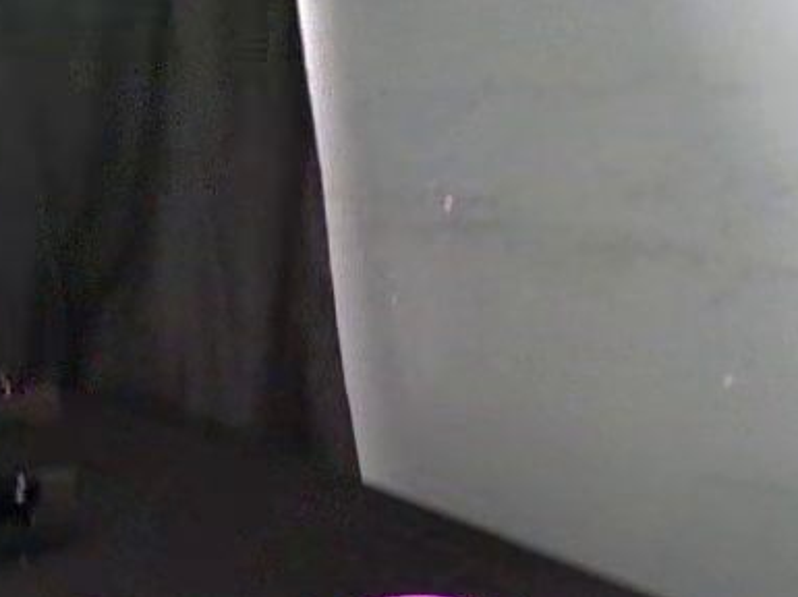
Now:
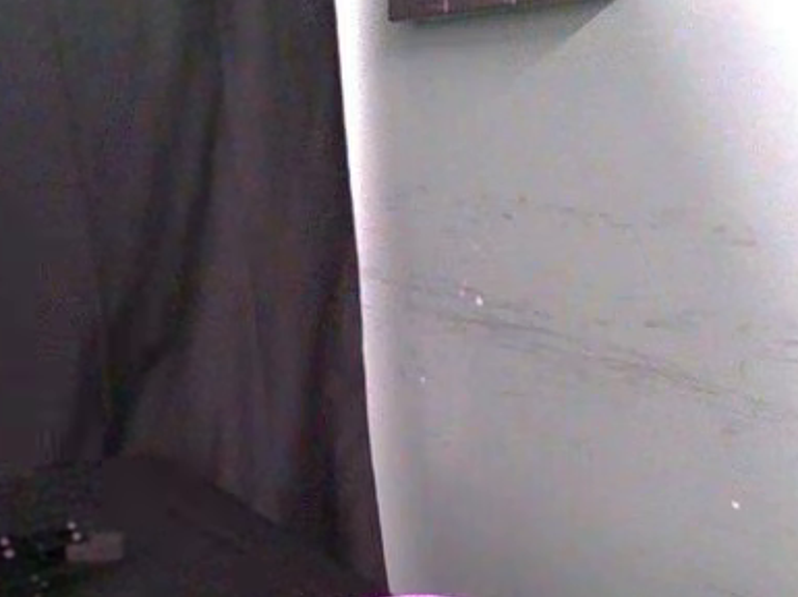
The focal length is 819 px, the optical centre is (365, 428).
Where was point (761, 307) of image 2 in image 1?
[745, 158]
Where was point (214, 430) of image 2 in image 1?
[178, 363]
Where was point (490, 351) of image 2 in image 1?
[463, 256]
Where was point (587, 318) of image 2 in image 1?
[562, 202]
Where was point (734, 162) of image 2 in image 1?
[708, 5]
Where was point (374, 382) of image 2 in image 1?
[345, 311]
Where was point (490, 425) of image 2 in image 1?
[467, 337]
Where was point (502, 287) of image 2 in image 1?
[472, 184]
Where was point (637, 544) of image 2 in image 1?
[627, 441]
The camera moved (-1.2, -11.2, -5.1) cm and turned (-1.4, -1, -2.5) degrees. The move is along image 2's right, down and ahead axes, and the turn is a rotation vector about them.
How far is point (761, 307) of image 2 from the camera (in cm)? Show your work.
In image 1: (745, 158)
Lens distortion: small
With the camera's turn undone = (745, 158) rotated by (1.4, 1, 2.5) degrees = (778, 151)
Shift in y = 151 - 307 = -156 px
Pixels from centre = 151 - 428 = -277 px
Depth = (focal length × move down - pixels from centre × move ahead) / shift = (819 × (-11.2) - (-277) × (-5.1)) / (-156) = (-9172.8 - 1412.7) / (-156) = -10585.5 / (-156) = 67.9 cm
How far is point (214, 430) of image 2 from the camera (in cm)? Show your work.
In image 1: (178, 363)
Lens distortion: small
With the camera's turn undone = (178, 363) rotated by (1.4, 1, 2.5) degrees = (196, 335)
Shift in y = 335 - 430 = -95 px
Pixels from centre = 335 - 428 = -93 px
Depth = (focal length × move down - pixels from centre × move ahead) / shift = (819 × (-11.2) - (-93) × (-5.1)) / (-95) = (-9172.8 - 474.3) / (-95) = -9647.1 / (-95) = 101.5 cm
